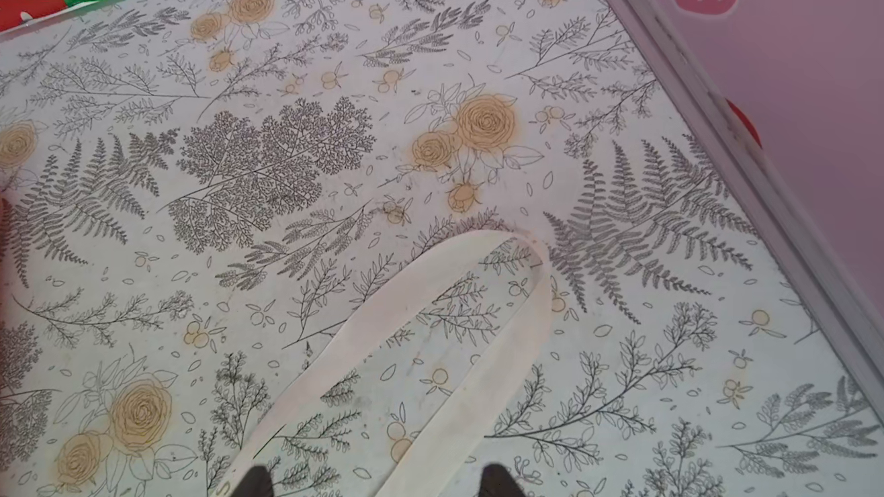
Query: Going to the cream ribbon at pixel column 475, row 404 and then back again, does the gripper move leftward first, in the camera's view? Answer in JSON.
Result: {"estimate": "no"}
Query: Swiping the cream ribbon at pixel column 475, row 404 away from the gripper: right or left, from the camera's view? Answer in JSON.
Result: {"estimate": "right"}
